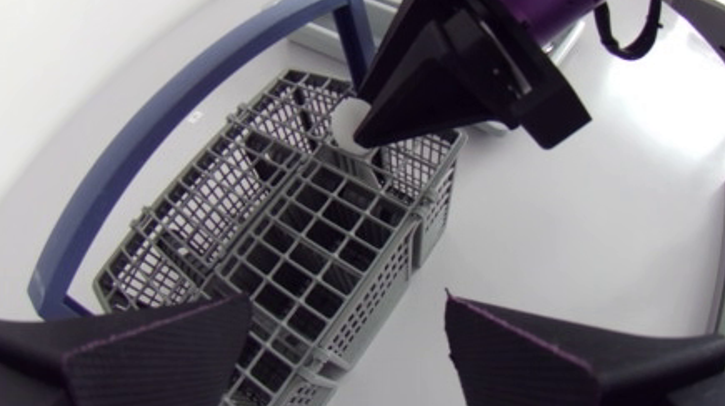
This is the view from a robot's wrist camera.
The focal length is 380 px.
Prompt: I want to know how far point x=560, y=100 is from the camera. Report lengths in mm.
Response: ~98 mm.

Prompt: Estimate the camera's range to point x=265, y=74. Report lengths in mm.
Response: ~462 mm.

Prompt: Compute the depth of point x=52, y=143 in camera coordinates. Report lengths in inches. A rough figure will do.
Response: ~19 in.

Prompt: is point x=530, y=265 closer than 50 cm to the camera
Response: Yes.

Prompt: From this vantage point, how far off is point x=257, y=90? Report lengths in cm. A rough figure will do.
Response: ~45 cm.

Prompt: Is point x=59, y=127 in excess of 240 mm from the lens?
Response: Yes.

